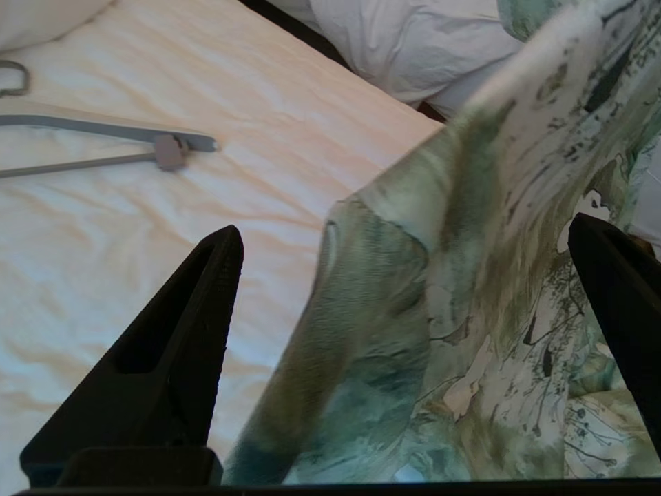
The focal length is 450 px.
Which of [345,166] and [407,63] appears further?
[407,63]

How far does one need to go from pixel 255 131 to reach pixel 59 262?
11.22 inches

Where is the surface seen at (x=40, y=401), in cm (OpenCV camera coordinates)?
(-22.8, 12.2, 36.6)

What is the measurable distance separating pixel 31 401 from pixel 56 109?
0.35 metres

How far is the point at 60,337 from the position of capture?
0.40m

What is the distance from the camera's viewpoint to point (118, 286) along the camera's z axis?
0.44 m

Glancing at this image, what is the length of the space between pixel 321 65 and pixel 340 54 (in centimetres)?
44.4

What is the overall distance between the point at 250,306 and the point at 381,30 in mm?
841

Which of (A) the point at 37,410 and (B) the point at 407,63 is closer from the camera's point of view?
(A) the point at 37,410

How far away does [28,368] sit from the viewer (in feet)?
1.25

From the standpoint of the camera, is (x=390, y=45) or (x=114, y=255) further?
(x=390, y=45)

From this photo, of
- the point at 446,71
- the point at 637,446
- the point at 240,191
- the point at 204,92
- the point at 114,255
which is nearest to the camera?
the point at 637,446

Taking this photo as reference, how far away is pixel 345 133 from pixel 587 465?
0.49m

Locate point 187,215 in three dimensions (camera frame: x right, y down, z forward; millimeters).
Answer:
(-156, -35, 504)

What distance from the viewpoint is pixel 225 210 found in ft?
1.69

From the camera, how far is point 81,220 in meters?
0.48

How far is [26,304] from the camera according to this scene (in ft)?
1.36

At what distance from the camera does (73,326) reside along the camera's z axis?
40.8cm

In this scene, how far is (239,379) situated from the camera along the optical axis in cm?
40.2

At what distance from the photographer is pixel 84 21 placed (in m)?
0.69

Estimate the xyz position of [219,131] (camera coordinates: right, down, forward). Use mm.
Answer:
(-143, -154, 599)

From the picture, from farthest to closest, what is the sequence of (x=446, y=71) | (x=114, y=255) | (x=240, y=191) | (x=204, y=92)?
1. (x=446, y=71)
2. (x=204, y=92)
3. (x=240, y=191)
4. (x=114, y=255)

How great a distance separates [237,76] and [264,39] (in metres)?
0.12
